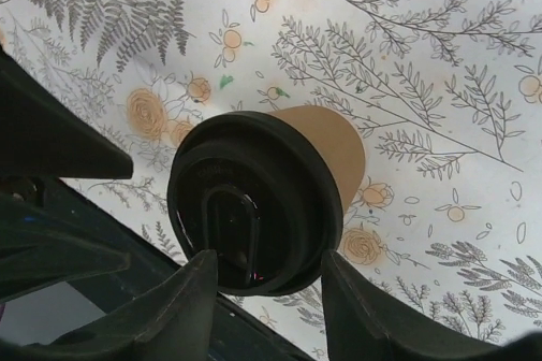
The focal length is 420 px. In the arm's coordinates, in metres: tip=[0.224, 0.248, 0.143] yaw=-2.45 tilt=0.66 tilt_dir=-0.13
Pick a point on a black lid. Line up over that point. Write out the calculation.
Black lid: at (253, 196)
Spot straight below the gripper: (295, 234)
Offset right in the image ≈ -0.020 m
Offset up in the image ≈ 0.012 m
Image right, in the arm's axes = (cos(yaw), sin(yaw)) = (cos(-2.45), sin(-2.45)) = (-0.770, -0.638)
Image up, in the arm's axes = (-sin(yaw), cos(yaw)) = (0.638, -0.770)
Move = offset right · image right + offset up · image up = -0.020 · (-0.770, -0.638) + 0.012 · (0.638, -0.770) = (0.023, 0.004) m
New position = tip + move = (0.224, 0.248) + (0.023, 0.004) = (0.247, 0.252) m
Distance to move = √(0.023² + 0.004²) = 0.023 m
Lined up to begin with (within 0.02 m)? 0.023 ≥ 0.02, so no
